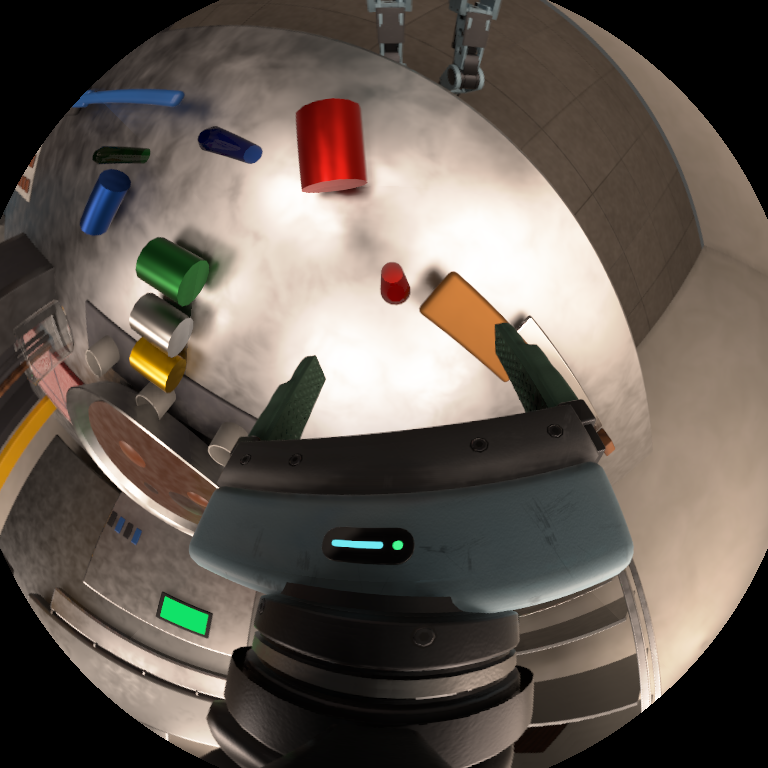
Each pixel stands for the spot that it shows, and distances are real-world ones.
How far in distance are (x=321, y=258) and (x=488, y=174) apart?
0.732 ft

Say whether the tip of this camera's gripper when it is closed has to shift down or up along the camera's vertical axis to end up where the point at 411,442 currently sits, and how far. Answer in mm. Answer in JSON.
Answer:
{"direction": "down", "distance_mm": 34}

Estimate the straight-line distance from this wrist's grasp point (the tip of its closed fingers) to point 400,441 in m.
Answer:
0.093

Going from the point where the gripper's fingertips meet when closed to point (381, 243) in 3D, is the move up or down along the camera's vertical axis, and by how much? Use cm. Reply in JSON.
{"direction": "up", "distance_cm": 14.0}

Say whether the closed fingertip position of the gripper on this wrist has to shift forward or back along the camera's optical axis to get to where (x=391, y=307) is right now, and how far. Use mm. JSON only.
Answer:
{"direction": "forward", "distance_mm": 151}

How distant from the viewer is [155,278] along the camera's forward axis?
7.79 inches

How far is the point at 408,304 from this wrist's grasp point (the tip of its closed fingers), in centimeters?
16.9

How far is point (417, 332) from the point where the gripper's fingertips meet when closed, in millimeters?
180

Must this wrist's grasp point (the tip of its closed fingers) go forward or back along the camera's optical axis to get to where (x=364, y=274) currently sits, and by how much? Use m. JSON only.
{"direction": "forward", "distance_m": 0.126}

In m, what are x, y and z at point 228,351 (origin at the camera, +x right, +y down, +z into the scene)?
(-0.238, -0.050, 0.333)

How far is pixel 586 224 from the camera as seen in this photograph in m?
0.871

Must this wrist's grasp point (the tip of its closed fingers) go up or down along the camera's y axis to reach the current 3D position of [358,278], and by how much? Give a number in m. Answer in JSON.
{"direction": "up", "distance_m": 0.106}

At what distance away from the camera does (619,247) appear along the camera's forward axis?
0.899 meters

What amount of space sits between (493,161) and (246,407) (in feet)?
1.697

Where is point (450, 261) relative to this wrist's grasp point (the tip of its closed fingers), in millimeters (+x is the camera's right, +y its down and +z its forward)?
(66, -126, 116)

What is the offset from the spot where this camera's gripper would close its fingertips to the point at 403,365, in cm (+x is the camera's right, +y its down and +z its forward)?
(1.5, -0.7, 20.0)

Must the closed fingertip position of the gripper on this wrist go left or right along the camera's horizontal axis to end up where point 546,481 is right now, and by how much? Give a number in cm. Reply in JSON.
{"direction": "right", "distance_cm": 2.2}

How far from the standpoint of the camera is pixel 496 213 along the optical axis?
8.95 inches

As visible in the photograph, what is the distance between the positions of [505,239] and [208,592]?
181.5cm

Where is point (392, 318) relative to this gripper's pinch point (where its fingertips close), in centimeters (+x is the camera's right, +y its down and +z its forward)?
(-0.2, -6.3, 16.0)
